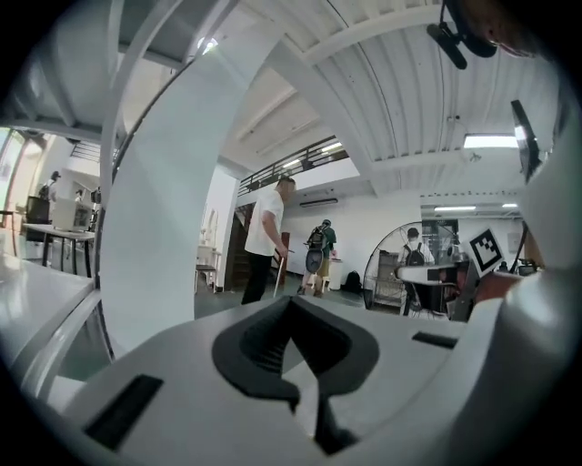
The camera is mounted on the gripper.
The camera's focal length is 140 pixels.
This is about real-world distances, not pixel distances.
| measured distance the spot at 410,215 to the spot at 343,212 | 5.7 feet |
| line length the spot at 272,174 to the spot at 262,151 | 10.8 feet |
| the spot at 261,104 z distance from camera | 13.5 feet |
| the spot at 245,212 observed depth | 16.5 feet |
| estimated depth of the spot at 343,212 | 12.3 feet |
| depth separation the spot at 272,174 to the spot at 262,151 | 7.1 feet |
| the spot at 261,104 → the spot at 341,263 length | 20.5 feet |
